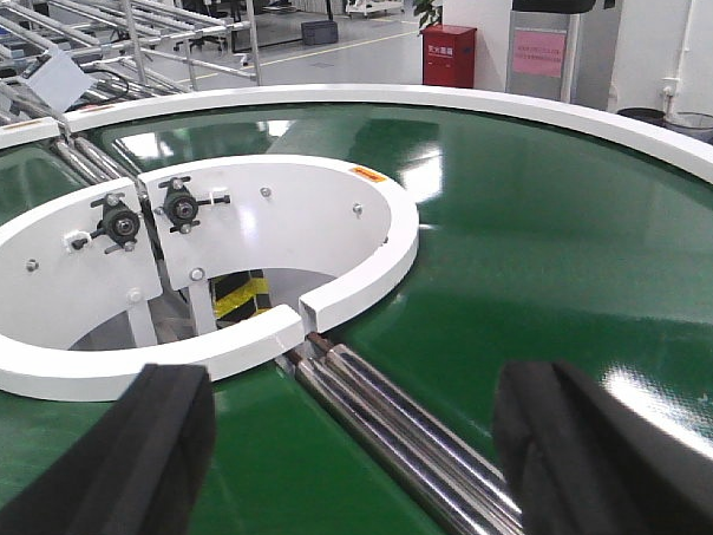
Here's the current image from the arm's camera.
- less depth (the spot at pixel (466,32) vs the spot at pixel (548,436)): spot at pixel (548,436)
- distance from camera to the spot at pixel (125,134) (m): 1.38
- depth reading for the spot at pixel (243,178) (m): 1.07
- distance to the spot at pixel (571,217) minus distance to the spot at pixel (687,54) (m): -1.75
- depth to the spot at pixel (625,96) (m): 2.92
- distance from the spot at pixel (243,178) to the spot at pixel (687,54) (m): 2.44
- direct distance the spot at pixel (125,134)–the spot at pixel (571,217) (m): 1.03
